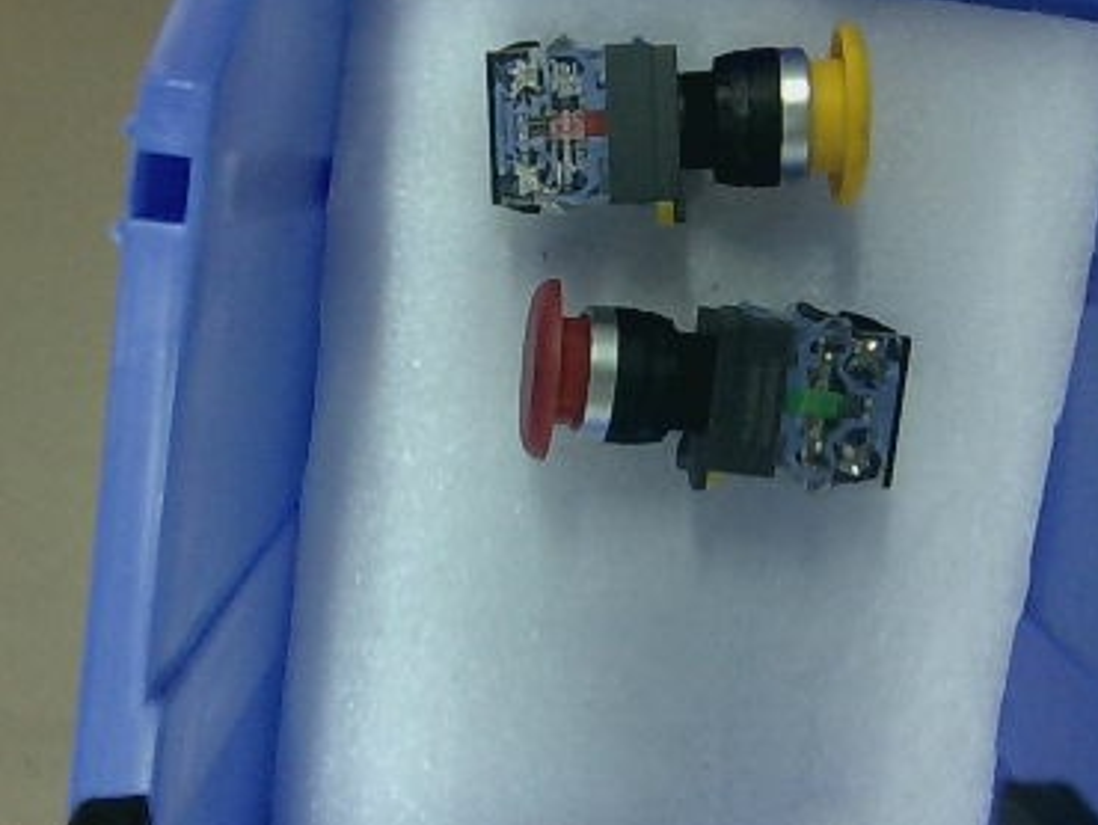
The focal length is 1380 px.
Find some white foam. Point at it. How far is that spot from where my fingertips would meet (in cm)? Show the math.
Where the fingertips would meet: at (562, 822), depth ≈ 16.0 cm
White foam: at (636, 761), depth ≈ 32.6 cm
Ahead = object depth - fingertip depth = 32.6 - 16.0 = 16.6 cm
Right of the fingertips ≈ 3.0 cm
Down from the fingertips ≈ 4.5 cm
Total distance = √(ahead² + right² + down²) = √(16.6² + 3.0² + 4.5²) = 17.5 cm
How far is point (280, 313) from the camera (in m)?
0.288
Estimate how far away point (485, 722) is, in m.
0.326
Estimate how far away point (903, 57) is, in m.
0.311
